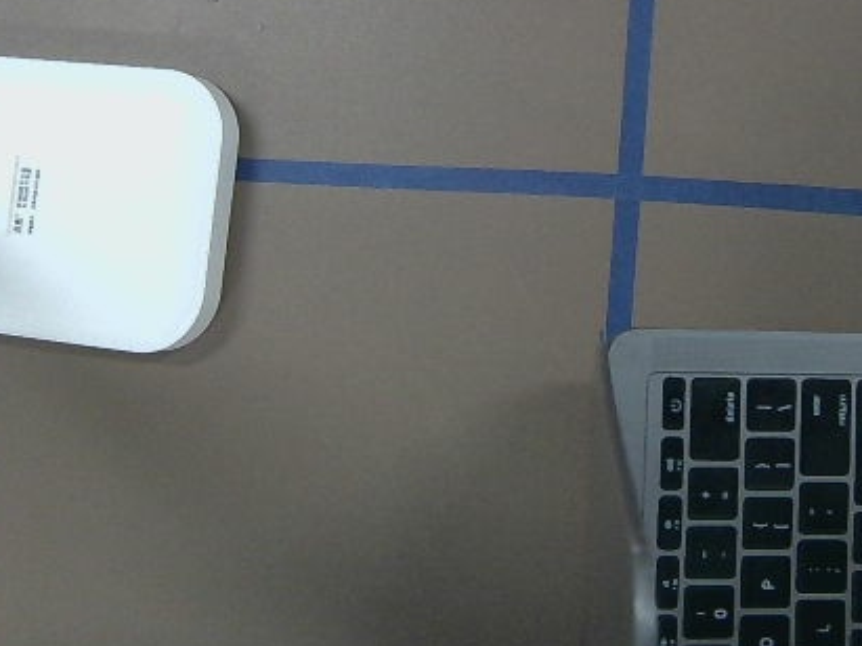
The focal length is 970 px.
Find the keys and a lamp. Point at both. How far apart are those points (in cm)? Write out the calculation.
Keys: at (821, 565), depth ≈ 35.7 cm
Lamp: at (105, 152), depth ≈ 41.5 cm
Difference in the image plane ≈ 32.7 cm
Depth difference = 41.5 − 35.7 = 5.8 cm
Distance = √(difference in the image plane² + depth difference²) = √(32.7² + 5.8²) = 33.2 cm
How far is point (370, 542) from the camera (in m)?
0.40
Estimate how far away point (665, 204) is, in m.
0.39
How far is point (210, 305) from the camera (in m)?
0.41
